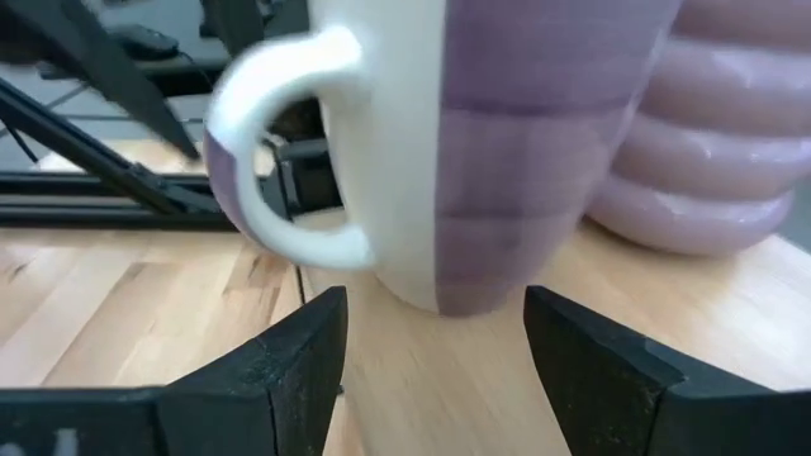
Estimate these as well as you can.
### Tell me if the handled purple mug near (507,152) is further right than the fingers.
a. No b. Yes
b

